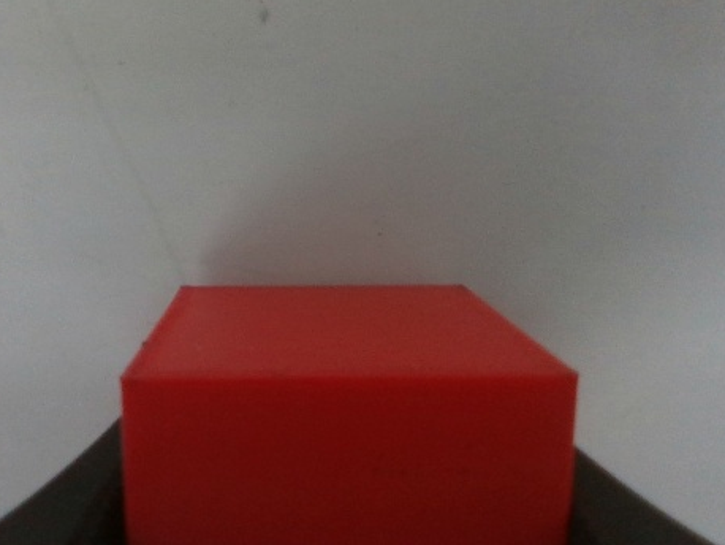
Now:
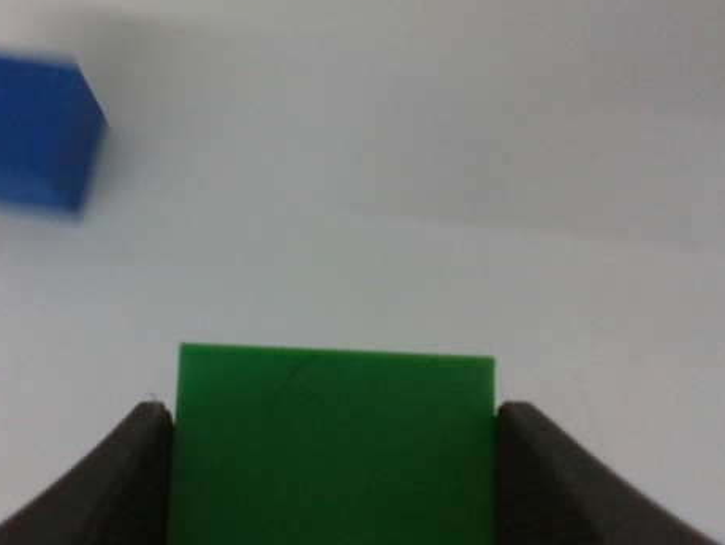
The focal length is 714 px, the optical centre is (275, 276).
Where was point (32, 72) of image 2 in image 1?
out of view
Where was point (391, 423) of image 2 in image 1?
moved
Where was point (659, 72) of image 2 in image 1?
out of view
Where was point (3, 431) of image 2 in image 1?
out of view
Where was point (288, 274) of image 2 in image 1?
out of view
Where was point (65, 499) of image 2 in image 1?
on the gripper
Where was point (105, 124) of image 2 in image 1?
out of view
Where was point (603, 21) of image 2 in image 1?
out of view
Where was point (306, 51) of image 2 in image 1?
out of view
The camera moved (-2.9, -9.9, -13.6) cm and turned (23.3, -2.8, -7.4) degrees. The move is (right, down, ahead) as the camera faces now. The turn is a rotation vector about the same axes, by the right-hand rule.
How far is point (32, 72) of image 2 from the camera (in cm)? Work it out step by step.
Match in image 1: out of view, so can't triangulate
Depth by eye ≈ 26.6 cm
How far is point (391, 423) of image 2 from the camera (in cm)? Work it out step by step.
Match in image 1: it moved, so can't triangulate
Depth by eye ≈ 10.5 cm
